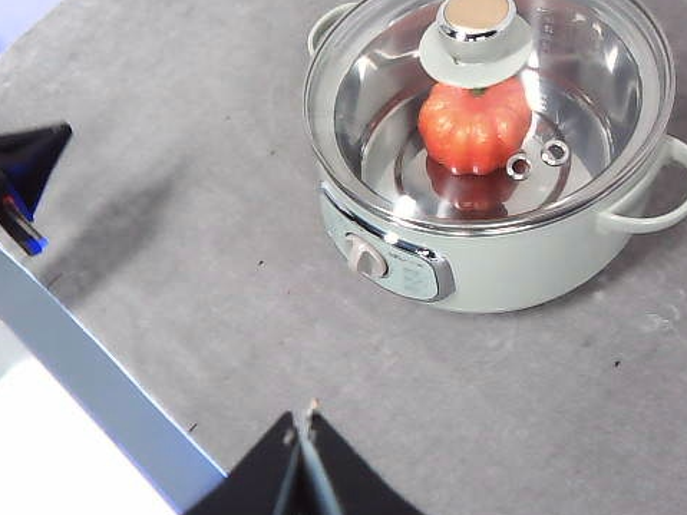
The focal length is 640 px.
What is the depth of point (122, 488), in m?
0.522
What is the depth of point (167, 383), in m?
0.554
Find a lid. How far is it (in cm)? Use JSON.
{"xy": [552, 65], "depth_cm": 49.2}
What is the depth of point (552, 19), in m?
0.466
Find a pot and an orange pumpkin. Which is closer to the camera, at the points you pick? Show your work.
Pot: at (505, 240), depth ≈ 39.6 cm
Orange pumpkin: at (472, 129), depth ≈ 46.3 cm
Compare the depths: 39.6 < 46.3
Closer: pot
